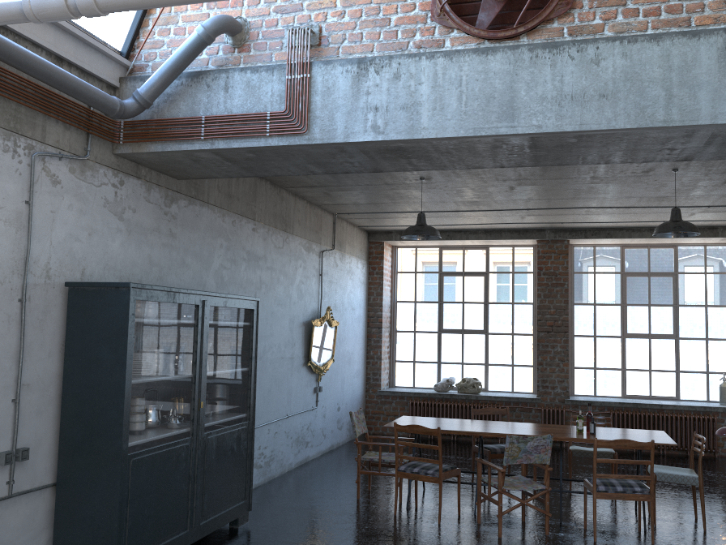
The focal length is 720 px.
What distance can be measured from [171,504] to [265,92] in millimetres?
3450

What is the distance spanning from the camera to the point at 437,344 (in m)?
14.4

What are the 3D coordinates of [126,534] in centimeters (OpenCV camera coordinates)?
(-175, 194, 535)

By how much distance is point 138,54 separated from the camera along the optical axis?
6.14m

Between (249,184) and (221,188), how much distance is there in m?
0.77

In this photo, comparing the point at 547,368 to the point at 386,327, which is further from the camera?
the point at 386,327

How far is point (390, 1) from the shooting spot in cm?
564

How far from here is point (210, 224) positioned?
7.79 m

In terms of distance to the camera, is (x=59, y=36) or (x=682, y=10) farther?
(x=59, y=36)

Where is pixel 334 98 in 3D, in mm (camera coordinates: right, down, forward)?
(-225, -1356, 5587)

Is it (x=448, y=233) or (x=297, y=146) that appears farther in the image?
(x=448, y=233)

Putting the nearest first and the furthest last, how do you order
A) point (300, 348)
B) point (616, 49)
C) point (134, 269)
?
1. point (616, 49)
2. point (134, 269)
3. point (300, 348)

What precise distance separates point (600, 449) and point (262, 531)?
14.8 ft

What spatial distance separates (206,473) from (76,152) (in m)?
3.01

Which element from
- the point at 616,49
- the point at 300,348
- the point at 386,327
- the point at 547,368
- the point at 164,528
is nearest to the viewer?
the point at 616,49

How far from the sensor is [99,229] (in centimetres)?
593

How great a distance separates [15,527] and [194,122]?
3297 millimetres

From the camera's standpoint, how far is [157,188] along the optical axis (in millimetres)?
6777

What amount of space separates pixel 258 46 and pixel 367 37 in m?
0.94

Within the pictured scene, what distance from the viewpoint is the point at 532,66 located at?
204 inches

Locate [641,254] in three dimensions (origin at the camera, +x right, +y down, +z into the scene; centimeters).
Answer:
(522, -34, 1349)

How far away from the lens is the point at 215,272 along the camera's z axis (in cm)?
792

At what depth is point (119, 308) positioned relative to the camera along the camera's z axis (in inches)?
210
